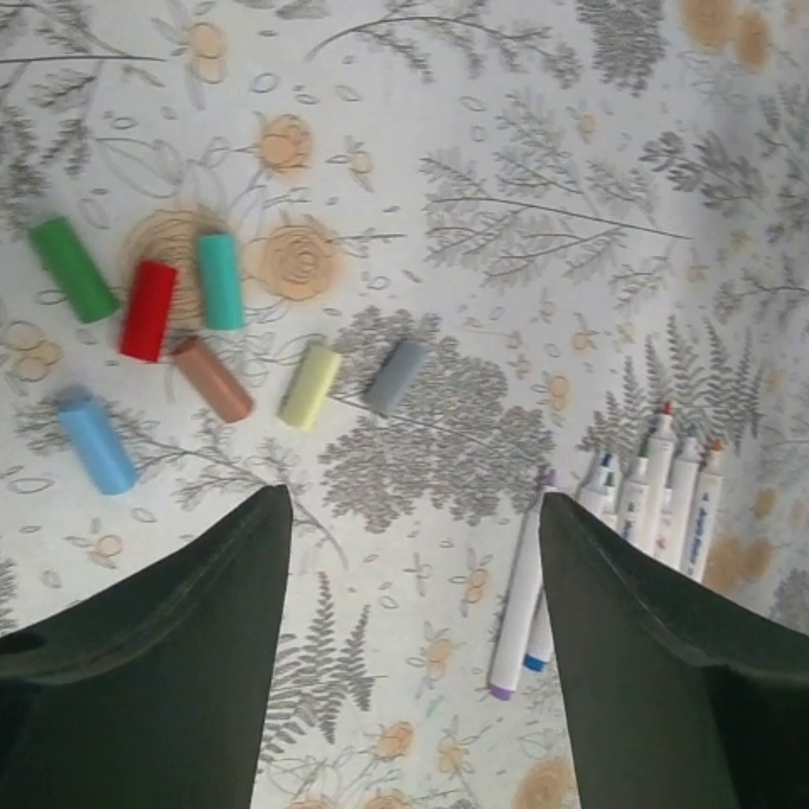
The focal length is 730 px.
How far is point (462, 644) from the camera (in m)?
0.334
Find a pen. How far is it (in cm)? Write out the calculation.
Position in the image: (523, 594)
Edge pixels: (501, 698), (551, 469)
Size in pixels = √((551 - 501)² + (698 - 469)²) = 234 px
True size ≈ 11.1 cm
Depth = focal length × true size / size in pixels = 730 × 11.1 / 234 = 34.6 cm
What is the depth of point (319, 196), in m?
0.255
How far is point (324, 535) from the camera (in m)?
0.281
